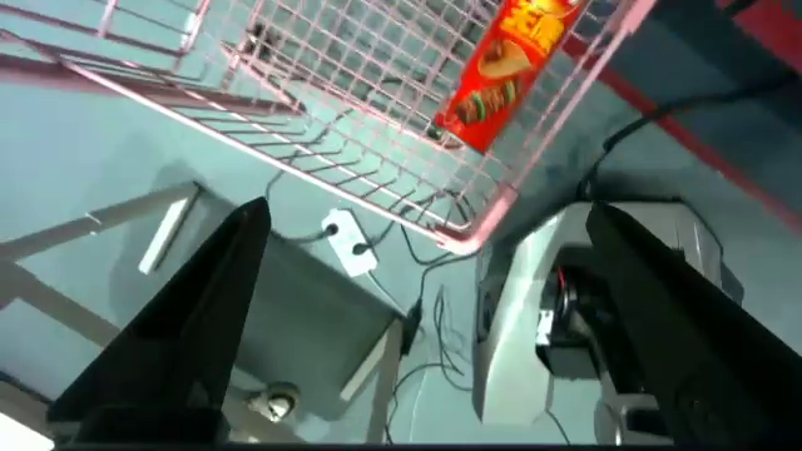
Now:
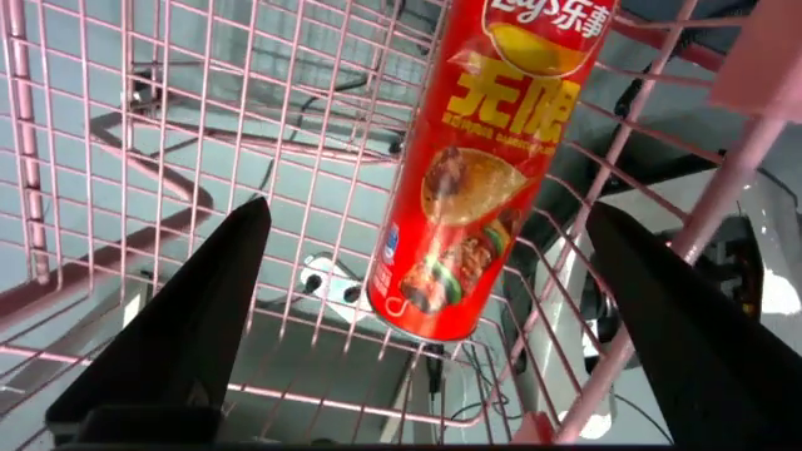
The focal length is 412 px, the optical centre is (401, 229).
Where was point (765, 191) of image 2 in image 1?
[699, 233]
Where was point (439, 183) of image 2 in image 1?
[491, 56]
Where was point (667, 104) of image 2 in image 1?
[645, 161]
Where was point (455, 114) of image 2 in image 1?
[506, 24]
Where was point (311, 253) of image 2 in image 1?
[336, 206]
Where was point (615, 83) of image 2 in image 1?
[610, 132]
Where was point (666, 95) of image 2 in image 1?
[646, 154]
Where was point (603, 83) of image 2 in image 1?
[601, 131]
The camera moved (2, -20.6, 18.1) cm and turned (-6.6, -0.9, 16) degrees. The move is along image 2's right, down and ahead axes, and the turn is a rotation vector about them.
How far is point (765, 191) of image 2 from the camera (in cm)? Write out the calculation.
In image 1: (699, 233)
Lens distortion: small
Without the rotation = (699, 233) rotated by (6.6, 0.9, -16) degrees = (697, 100)
Parallax in y = 100 − 191 = -91 px
Pixels from centre = 100 − 229 = -129 px
Depth = (focal length × move down − pixels from centre × move ahead) / parallax = (412 × (-20.6) − (-129) × 18.1) / (-91) = (-8487.2 − (-2334.9)) / (-91) = -6152.3 / (-91) = 67.6 cm
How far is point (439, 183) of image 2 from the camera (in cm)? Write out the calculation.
In image 1: (491, 56)
Lens distortion: small
Without the rotation = (491, 56) rotated by (6.6, 0.9, -16) degrees = (442, -24)
Parallax in y = -24 − 183 = -207 px
Pixels from centre = -24 − 229 = -253 px
Depth = (focal length × move down − pixels from centre × move ahead) / parallax = (412 × (-20.6) − (-253) × 18.1) / (-207) = (-8487.2 − (-4579.3)) / (-207) = -3907.9 / (-207) = 18.9 cm
